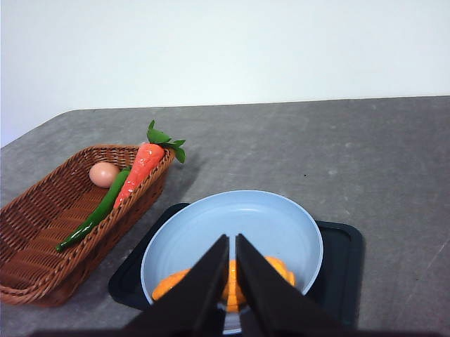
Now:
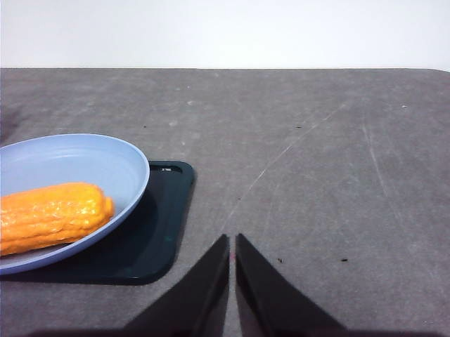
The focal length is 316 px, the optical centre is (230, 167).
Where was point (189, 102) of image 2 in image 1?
[347, 145]
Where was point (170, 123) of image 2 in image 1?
[330, 172]
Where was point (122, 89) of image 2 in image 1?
[279, 129]
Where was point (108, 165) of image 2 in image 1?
[280, 224]
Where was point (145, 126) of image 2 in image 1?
[305, 174]
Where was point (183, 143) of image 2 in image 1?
[346, 198]
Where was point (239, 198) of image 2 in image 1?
[416, 278]
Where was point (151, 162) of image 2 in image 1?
[318, 224]
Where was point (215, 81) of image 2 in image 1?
[373, 116]
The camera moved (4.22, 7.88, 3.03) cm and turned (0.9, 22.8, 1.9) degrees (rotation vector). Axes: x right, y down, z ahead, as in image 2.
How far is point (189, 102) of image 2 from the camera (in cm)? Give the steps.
Match in image 1: (347, 145)
Lens distortion: small
Corrected for the turn = (347, 145) rotated by (-0.9, -22.8, -1.9) degrees = (216, 150)
Parallax in y = 150 - 102 = 48 px
Pixels from centre = 150 - 167 = -17 px
Depth = (focal length × move down - pixels from centre × move ahead) / parallax = (316 × 7.88 - (-17) × 3.03) / 48 = (2490.08 - (-51.51)) / 48 = 2541.59 / 48 = 52.9 cm
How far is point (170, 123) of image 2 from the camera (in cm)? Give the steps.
Match in image 1: (330, 172)
Lens distortion: small
Corrected for the turn = (330, 172) rotated by (-0.9, -22.8, -1.9) degrees = (201, 176)
Parallax in y = 176 - 123 = 53 px
Pixels from centre = 176 - 167 = 9 px
Depth = (focal length × move down - pixels from centre × move ahead) / parallax = (316 × 7.88 - 9 × 3.03) / 53 = (2490.08 - 27.27) / 53 = 2462.81 / 53 = 46.5 cm
